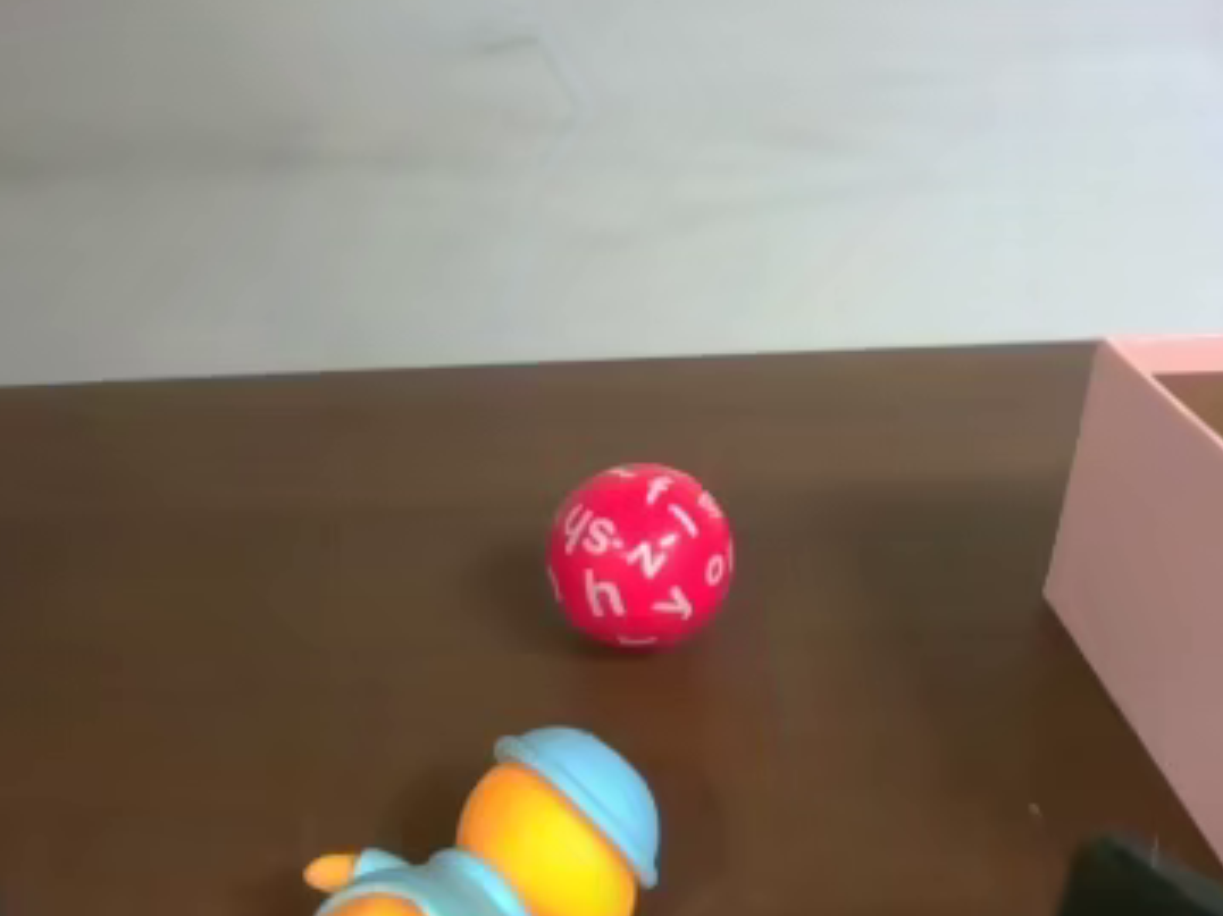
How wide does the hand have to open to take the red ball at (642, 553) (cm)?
It measures about 6.2 centimeters.
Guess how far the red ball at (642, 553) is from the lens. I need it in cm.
The depth is 36.9 centimeters.
